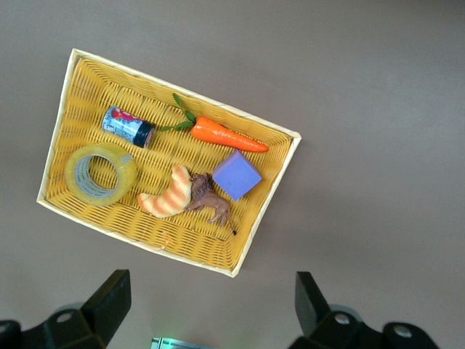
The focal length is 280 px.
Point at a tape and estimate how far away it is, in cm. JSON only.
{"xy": [80, 182], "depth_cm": 50.8}
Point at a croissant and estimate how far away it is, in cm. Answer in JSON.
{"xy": [168, 203], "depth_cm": 52.6}
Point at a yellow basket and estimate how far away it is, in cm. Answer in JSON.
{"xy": [99, 83], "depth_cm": 49.6}
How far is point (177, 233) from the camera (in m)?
0.558
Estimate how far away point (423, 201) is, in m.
0.564
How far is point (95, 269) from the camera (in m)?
0.599
